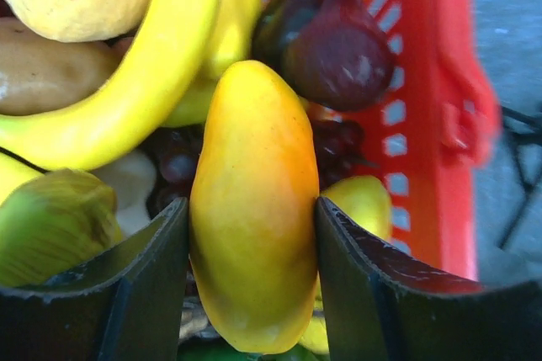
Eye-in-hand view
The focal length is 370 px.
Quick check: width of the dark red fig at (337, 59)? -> Approximately 0.047 meters.
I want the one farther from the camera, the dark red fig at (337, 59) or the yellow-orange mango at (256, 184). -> The dark red fig.
